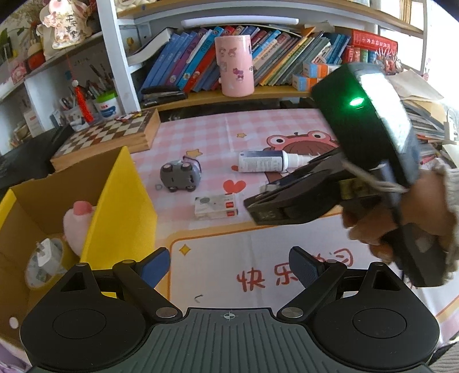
> From where the camera stands, is the small toy car at x=182, y=174 or the pink plush toy at x=77, y=219 closer?
pink plush toy
> Give me the width of the small toy car at x=182, y=174, please. Answer in cm. Roughly is fine.
4
